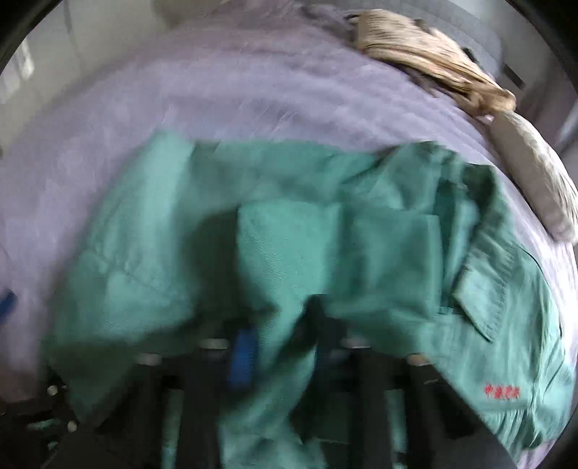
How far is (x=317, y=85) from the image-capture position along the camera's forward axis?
257mm

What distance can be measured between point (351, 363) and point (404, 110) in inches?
13.21

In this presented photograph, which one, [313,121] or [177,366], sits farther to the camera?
[313,121]

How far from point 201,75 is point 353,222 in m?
0.32

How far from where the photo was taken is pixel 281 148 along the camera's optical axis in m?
0.18

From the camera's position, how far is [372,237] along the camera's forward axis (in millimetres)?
146

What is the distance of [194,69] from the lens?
26.0cm

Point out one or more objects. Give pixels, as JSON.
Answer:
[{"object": "green garment", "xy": [289, 231]}]

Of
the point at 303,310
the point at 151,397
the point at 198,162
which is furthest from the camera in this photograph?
the point at 198,162

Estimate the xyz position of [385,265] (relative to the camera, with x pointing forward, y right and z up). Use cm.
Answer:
(14.0, 6.7, -1.5)

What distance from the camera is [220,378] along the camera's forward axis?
0.198 feet

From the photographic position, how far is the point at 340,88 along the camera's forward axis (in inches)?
10.16

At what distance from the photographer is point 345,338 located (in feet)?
0.27

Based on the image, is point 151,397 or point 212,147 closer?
point 151,397

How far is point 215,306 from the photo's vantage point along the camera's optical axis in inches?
5.09

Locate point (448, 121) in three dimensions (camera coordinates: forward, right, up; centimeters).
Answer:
(26.9, 28.6, 21.5)

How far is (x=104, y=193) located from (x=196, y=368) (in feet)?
0.60

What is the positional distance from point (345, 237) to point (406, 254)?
47 mm
